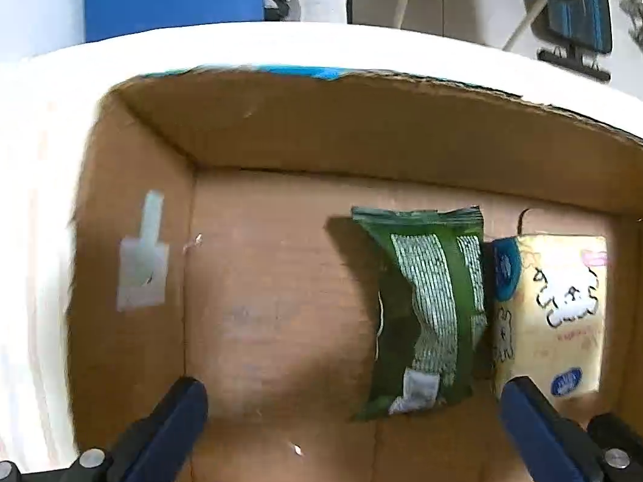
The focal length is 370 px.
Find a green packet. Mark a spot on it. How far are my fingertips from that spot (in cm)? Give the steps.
Where the fingertips would meet: at (353, 367), depth: about 13.1 cm
Green packet: at (432, 284), depth: about 18.0 cm
Forward = object depth - fingertip depth = 18.0 - 13.1 = 4.9 cm
Right of the fingertips: about 3.9 cm
Down from the fingertips: about -2.8 cm
Distance = sqrt(forward^2 + right^2 + down^2) = sqrt(4.9^2 + 3.9^2 + (-2.8)^2) = 6.9 cm
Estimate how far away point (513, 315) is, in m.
0.178
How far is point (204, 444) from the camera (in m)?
0.211
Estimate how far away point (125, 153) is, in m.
0.124
